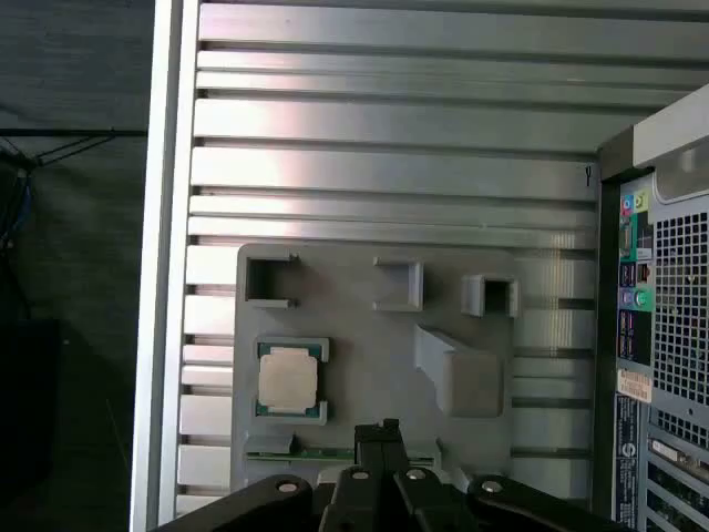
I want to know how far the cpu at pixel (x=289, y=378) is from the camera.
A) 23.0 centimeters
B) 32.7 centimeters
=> B
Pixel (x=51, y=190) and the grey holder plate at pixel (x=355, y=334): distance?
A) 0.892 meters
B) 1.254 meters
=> B
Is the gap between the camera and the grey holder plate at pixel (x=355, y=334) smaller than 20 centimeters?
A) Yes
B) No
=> B
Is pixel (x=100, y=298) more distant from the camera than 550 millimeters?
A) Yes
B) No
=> A
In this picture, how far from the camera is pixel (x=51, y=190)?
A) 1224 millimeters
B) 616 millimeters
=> A
